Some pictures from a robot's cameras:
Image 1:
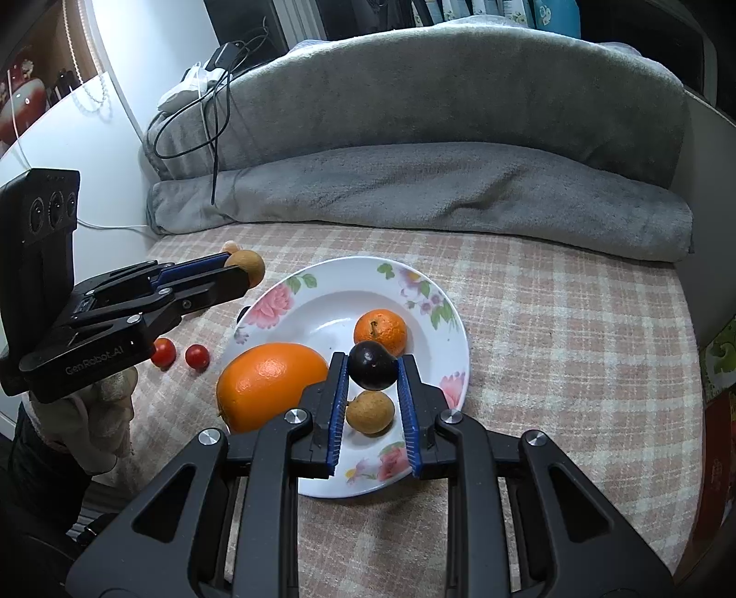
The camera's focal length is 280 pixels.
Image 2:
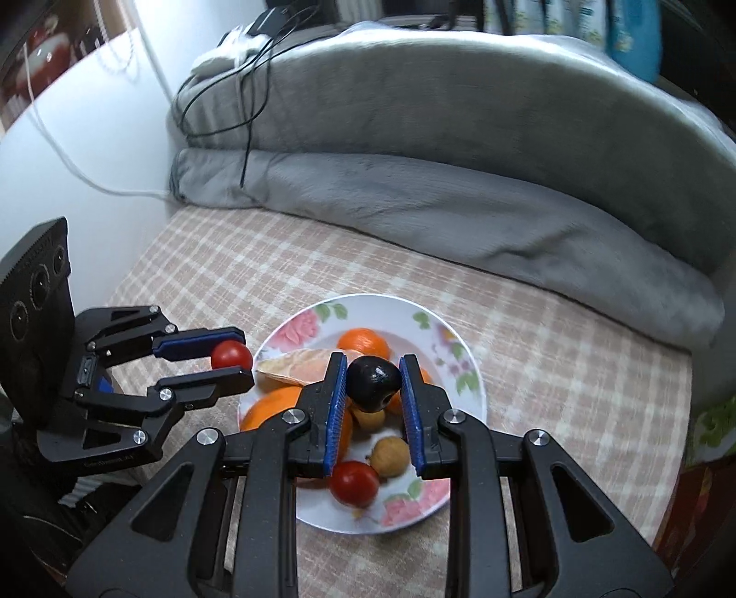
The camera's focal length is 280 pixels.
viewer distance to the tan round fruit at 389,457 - 15.7 cm
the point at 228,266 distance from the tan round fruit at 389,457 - 28.8 cm
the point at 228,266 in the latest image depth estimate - 32.5 cm
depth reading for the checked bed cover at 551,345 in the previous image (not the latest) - 17.8 cm
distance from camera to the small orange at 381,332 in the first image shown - 18.0 cm
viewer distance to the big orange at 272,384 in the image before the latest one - 13.6 cm
